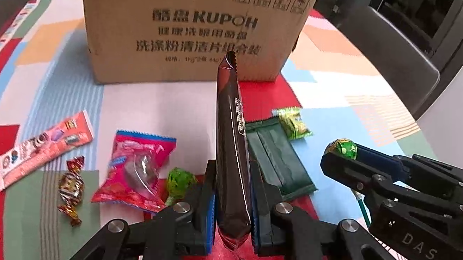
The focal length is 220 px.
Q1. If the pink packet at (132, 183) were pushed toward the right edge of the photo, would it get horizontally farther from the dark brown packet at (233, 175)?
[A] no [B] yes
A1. [A]

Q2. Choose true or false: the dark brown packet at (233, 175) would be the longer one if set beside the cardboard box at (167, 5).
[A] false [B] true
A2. [A]

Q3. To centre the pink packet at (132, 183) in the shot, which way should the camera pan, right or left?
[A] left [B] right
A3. [A]

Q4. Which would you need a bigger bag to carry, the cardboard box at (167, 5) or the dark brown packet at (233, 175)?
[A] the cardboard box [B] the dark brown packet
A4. [A]

